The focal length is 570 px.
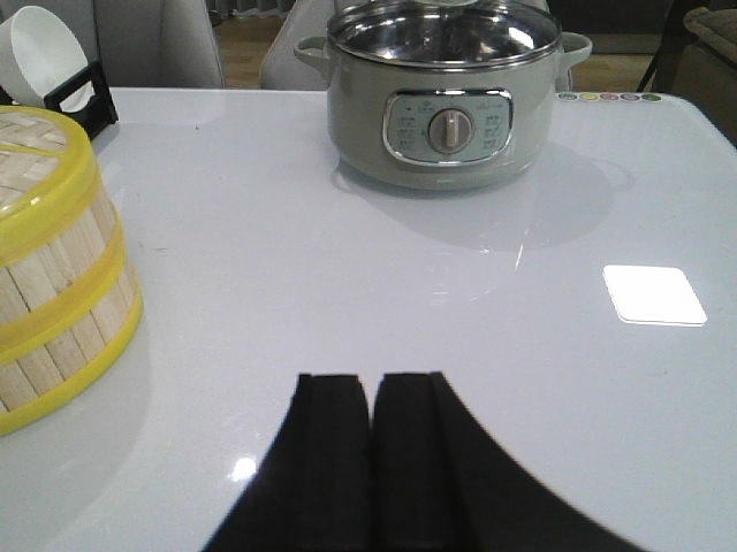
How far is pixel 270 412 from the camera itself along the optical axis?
383 mm

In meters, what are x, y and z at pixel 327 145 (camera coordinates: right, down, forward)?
(-0.046, -0.145, 0.702)

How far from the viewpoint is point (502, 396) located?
1.246 ft

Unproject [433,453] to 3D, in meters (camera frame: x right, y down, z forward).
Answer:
(0.011, 0.031, 0.093)

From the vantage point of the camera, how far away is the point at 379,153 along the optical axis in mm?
564

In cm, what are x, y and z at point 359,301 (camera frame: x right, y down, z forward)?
(-0.4, 3.2, 46.3)

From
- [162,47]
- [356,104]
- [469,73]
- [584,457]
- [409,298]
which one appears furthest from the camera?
[162,47]

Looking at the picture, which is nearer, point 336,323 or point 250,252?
point 336,323

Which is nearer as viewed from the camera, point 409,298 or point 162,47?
point 409,298

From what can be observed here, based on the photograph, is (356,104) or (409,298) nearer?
(409,298)

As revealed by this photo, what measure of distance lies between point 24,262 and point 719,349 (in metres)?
0.472

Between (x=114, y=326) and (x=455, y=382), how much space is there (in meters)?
0.248

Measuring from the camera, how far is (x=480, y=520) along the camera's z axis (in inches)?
2.86

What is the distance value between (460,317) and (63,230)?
283 mm

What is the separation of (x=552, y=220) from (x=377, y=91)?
0.212m

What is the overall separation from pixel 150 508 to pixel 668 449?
0.314 meters

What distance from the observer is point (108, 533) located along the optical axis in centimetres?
32.1

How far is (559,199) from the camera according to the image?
1.937 feet

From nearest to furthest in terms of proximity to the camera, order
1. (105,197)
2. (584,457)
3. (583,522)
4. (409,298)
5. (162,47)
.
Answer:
1. (583,522)
2. (584,457)
3. (105,197)
4. (409,298)
5. (162,47)

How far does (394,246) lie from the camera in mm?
527

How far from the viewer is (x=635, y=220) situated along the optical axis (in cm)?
55.9

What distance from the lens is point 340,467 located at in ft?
0.280

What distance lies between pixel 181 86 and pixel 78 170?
60.9 centimetres
